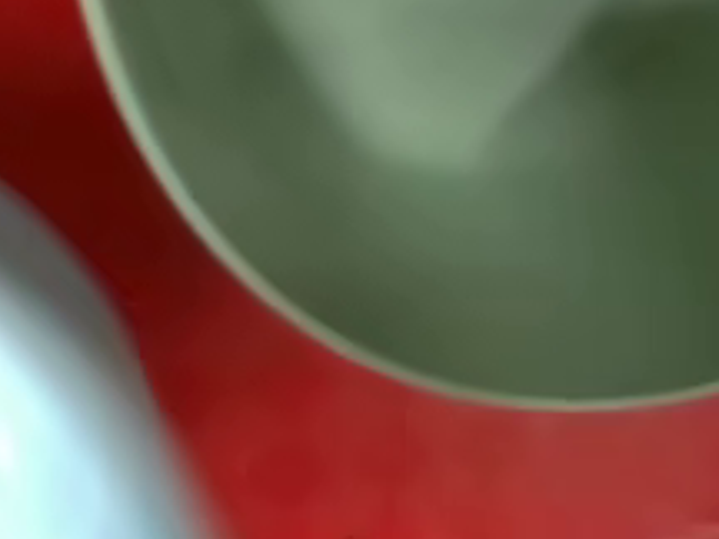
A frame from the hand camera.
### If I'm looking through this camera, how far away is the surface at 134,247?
Around 0.151 metres.

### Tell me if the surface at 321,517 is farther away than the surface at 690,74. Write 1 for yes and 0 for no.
1

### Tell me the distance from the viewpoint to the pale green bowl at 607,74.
Around 0.157 metres.

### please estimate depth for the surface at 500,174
Around 0.155 metres.

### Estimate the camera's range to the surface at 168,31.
Around 0.124 metres.

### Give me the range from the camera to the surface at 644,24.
Around 0.157 metres.

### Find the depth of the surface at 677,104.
Around 0.155 metres.

